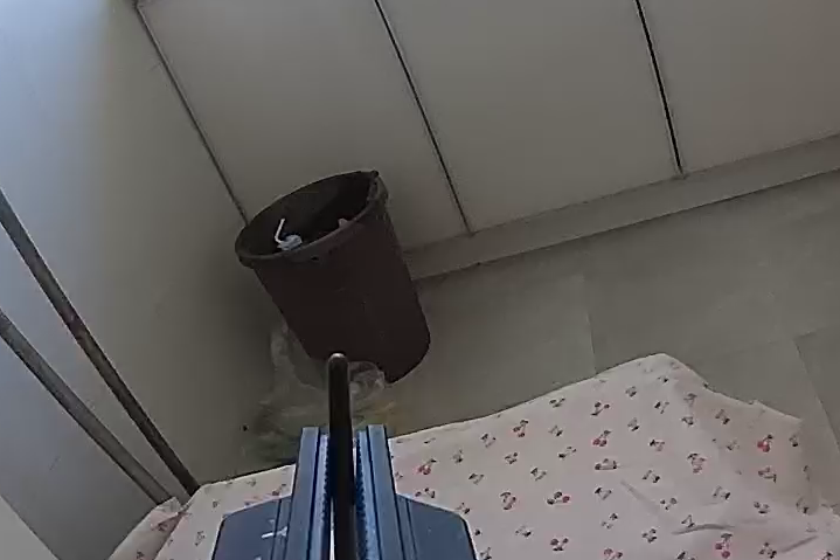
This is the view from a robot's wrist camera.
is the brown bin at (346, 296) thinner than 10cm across No.
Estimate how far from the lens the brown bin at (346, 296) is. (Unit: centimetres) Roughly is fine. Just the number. 110
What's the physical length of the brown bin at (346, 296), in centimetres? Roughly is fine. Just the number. 32
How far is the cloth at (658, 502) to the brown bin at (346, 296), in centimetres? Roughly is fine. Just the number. 68
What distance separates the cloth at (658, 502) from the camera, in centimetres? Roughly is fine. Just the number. 47
